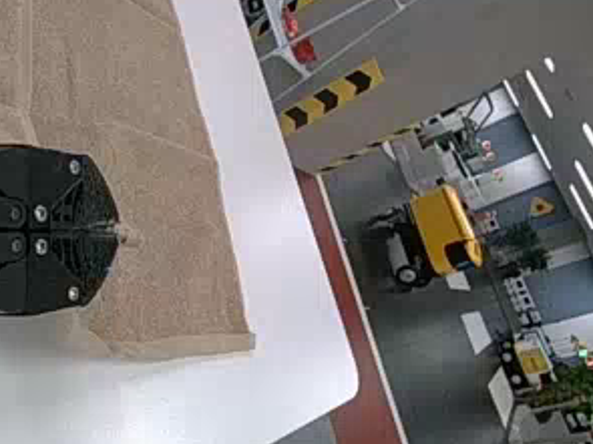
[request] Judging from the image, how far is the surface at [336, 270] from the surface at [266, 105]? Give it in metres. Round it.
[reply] 2.31 m.
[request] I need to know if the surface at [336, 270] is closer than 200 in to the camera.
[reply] Yes.
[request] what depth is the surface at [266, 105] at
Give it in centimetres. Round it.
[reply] 69 cm.
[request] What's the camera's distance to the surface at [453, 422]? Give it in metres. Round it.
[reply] 3.89 m.
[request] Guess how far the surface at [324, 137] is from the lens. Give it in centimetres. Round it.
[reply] 269 cm.
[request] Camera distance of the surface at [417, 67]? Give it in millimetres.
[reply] 2255 mm.
